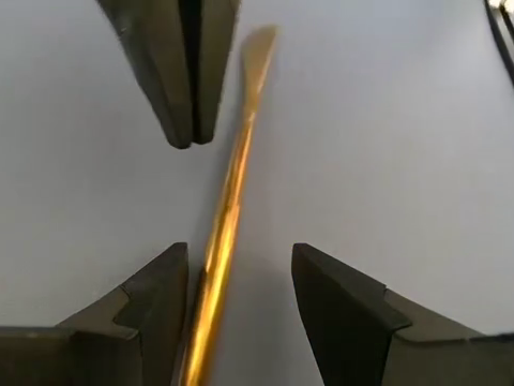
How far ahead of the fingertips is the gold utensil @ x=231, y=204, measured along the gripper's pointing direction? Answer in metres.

0.015 metres

